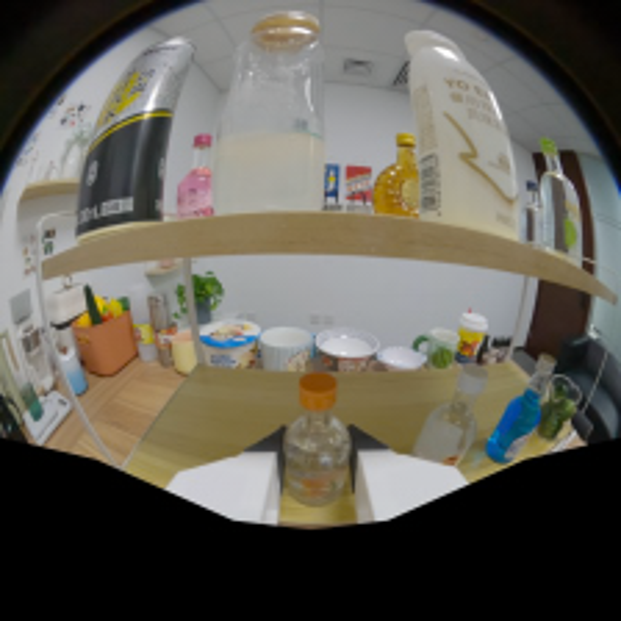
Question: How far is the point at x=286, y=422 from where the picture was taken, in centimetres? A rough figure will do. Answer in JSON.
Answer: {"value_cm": 21}

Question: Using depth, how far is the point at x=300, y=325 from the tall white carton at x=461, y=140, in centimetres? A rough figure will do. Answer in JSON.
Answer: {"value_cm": 198}

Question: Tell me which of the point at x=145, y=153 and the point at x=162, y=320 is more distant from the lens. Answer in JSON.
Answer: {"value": "point at x=162, y=320"}

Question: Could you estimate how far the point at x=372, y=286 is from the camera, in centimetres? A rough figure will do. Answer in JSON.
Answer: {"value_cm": 192}

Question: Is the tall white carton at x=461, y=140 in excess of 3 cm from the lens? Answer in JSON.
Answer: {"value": true}

